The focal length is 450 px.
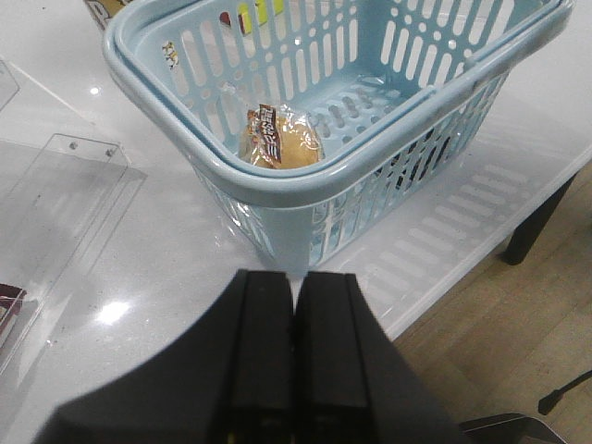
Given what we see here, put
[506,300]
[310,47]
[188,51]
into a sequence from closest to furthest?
[188,51], [310,47], [506,300]

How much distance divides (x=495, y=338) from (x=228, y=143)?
3.154ft

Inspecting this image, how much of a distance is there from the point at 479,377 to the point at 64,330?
995 millimetres

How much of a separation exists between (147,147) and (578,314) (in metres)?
1.149

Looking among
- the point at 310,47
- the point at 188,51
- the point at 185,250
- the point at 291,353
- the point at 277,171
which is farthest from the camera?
the point at 310,47

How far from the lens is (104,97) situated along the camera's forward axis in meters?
0.568

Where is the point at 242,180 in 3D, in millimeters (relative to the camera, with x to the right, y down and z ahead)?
(-29, -11, 247)

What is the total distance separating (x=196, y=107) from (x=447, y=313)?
985 millimetres

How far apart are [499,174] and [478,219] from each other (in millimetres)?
63

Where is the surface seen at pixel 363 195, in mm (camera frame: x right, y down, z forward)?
(52, -5, 351)

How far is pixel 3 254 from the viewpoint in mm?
446

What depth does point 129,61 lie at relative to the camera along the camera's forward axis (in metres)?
0.306

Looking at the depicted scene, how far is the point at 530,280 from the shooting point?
122.1cm

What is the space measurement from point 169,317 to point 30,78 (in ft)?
1.321

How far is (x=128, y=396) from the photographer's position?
0.213 feet

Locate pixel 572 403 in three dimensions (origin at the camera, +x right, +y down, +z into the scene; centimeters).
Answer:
(63.3, 46.5, 104.9)

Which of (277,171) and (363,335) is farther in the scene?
(277,171)

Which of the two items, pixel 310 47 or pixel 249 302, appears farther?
pixel 310 47

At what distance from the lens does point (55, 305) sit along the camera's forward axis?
412 millimetres

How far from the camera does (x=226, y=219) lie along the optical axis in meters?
0.453

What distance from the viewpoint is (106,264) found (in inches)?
17.06

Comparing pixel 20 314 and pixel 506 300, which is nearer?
pixel 20 314

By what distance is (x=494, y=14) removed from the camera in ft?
1.305
